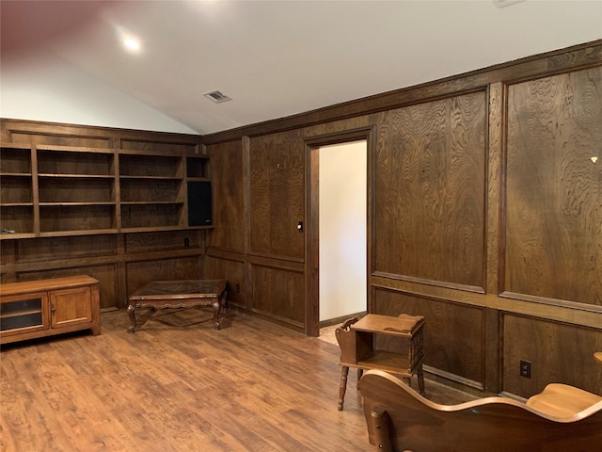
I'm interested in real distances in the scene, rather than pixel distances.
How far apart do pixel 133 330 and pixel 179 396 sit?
177 cm

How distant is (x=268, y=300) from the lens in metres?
5.04

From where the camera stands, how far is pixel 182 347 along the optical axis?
13.7 feet

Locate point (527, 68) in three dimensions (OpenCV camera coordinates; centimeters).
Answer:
(140, -98, 271)

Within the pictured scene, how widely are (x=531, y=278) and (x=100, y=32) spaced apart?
4.03 m

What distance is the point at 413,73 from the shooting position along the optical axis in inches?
126

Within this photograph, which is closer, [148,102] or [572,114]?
[572,114]

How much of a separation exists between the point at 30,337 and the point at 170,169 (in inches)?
103

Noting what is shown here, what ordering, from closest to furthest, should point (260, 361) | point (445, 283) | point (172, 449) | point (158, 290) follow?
point (172, 449) < point (445, 283) < point (260, 361) < point (158, 290)

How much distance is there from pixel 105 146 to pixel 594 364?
17.2ft

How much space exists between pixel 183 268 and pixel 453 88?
4.26 meters

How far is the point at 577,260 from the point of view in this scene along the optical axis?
8.46 ft

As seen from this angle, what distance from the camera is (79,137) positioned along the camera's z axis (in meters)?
5.14

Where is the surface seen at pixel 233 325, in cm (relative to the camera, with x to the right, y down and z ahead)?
(-76, 112, 492)

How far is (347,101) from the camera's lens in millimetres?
3902

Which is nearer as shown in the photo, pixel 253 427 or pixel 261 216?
pixel 253 427

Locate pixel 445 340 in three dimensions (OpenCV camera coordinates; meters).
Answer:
(1.08, 0.85, 3.27)

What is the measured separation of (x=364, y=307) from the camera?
17.6ft

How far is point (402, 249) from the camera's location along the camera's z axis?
354cm

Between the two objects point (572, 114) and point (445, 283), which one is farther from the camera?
point (445, 283)

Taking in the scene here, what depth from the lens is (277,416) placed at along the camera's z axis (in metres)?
2.85

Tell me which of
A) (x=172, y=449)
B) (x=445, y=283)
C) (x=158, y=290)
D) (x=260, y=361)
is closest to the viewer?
(x=172, y=449)

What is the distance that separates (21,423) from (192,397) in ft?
3.47
